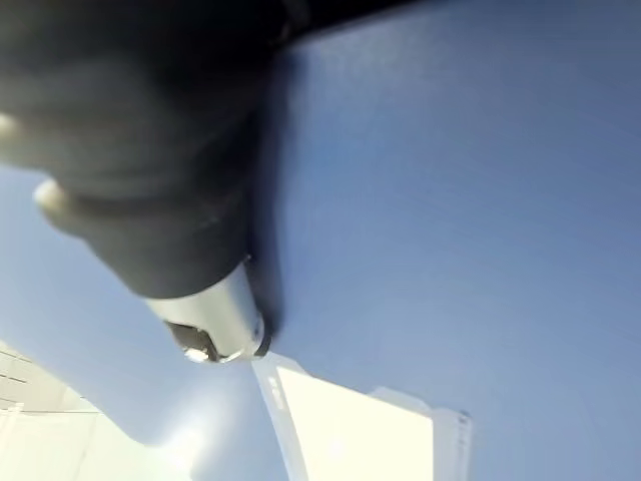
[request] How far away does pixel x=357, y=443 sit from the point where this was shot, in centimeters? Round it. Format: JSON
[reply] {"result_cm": 15}
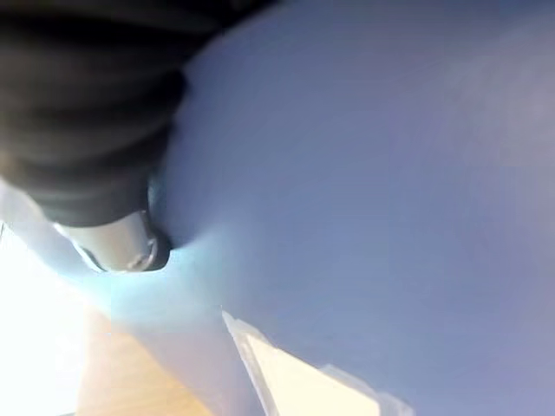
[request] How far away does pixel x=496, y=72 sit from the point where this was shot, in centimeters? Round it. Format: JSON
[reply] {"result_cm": 8}
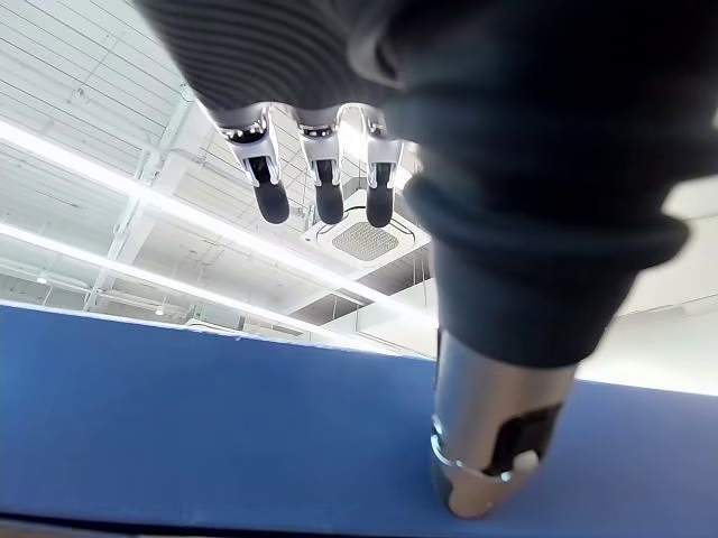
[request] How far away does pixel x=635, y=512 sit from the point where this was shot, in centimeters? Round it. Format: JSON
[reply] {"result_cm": 9}
